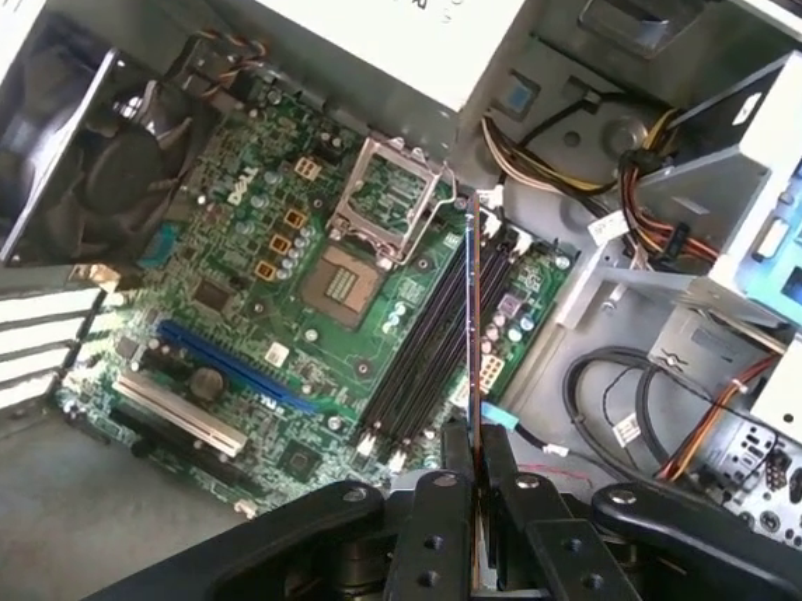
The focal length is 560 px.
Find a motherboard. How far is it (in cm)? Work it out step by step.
Pixel: (281, 359)
Endpoints: (213, 493), (400, 142)
Apparent size = sqrt((400 - 213)^2 + (493 - 142)^2) = 398 px
True size ≈ 24.9 cm
Depth = focal length * true size / apparent size = 560 * 24.9 / 398 = 35.0 cm
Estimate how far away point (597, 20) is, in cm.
19.7
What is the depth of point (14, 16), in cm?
18.3
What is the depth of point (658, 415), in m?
0.349
